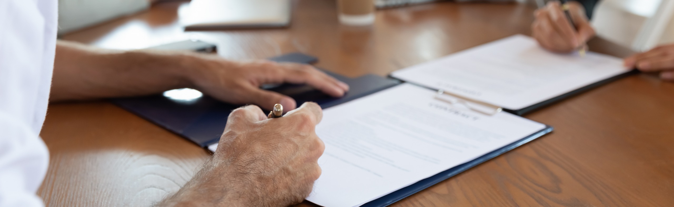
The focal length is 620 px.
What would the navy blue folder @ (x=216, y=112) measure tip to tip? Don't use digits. Thirty-five centimetres.
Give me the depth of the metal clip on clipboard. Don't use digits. Seventy-nine centimetres.
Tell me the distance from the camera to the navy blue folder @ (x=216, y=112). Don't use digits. Seventy-five centimetres.
